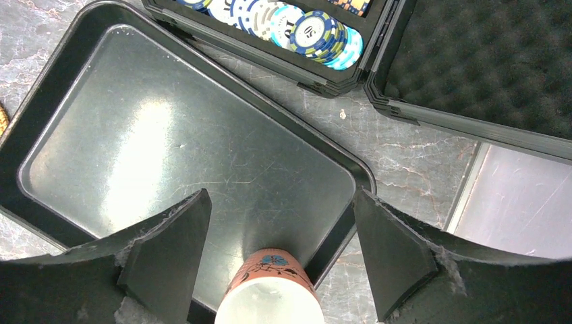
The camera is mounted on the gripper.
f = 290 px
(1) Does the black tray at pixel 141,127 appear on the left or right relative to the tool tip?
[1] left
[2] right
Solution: 1
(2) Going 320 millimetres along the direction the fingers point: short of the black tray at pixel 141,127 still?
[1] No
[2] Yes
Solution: 1
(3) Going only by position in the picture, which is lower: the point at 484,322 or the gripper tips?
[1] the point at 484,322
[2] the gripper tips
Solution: 1
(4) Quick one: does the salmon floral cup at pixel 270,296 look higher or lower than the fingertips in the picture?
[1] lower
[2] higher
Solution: 1
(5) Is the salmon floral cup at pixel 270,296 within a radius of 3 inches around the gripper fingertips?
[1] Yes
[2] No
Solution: 2
